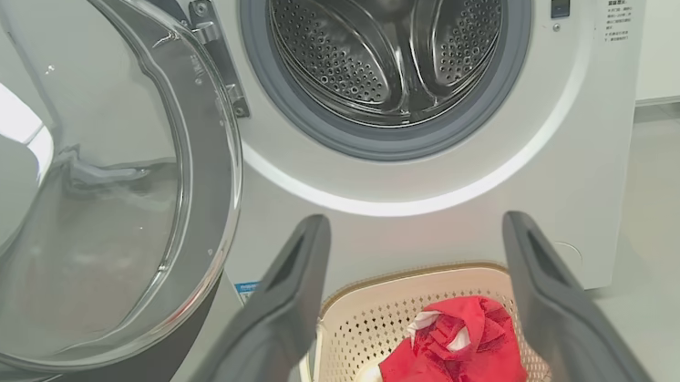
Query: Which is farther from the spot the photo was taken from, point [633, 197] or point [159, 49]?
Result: Point [633, 197]
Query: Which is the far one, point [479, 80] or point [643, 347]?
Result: Point [643, 347]
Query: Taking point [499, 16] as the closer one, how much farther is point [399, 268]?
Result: ~14.9 cm
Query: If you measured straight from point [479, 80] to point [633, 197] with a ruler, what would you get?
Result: ~66.4 cm
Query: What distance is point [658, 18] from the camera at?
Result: ~97.6 cm
